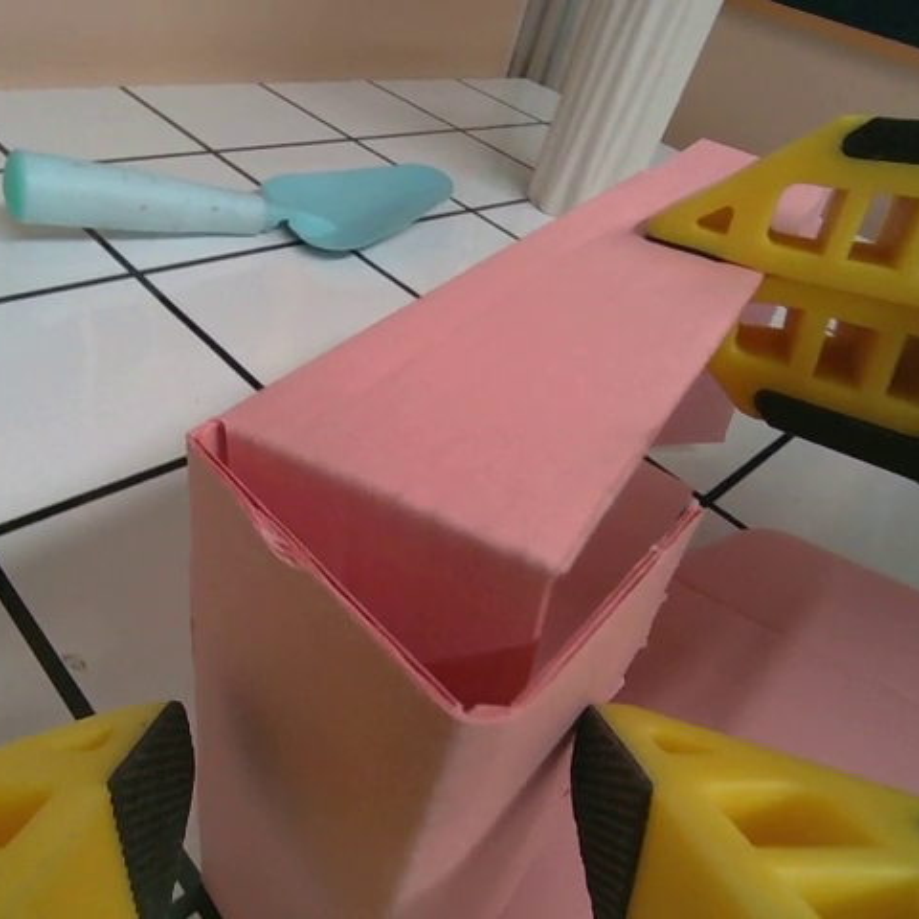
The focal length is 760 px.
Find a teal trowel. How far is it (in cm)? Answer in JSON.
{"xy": [349, 209], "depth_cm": 35.5}
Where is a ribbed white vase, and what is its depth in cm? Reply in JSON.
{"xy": [638, 46], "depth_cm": 36.7}
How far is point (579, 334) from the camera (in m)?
0.102
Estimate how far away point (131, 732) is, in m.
0.081
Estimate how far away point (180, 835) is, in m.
0.093
